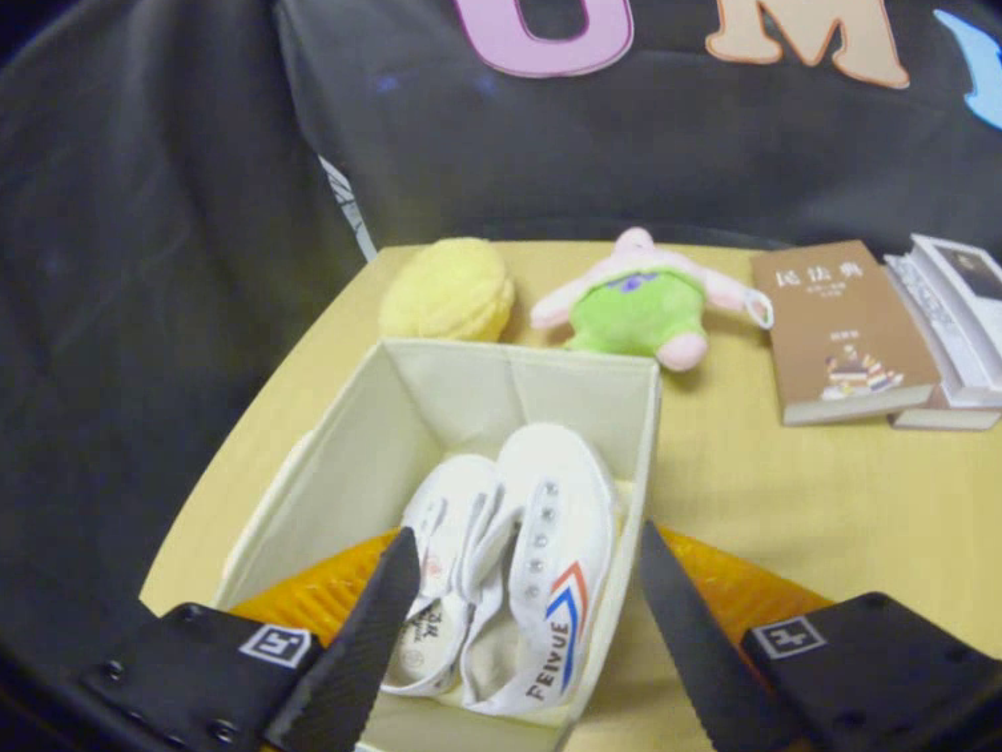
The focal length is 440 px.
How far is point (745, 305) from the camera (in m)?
0.417
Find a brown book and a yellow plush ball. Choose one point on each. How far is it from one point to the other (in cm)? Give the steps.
Brown book: at (853, 360), depth ≈ 34.5 cm
Yellow plush ball: at (451, 290), depth ≈ 45.8 cm
Gap in the image plane ≈ 41.0 cm
Depth gap = 45.8 - 34.5 = 11.3 cm
Distance = √(gap in the image plane² + depth gap²) = √(41.0² + 11.3²) = 42.5 cm
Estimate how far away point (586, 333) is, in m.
0.408
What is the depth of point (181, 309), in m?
0.545
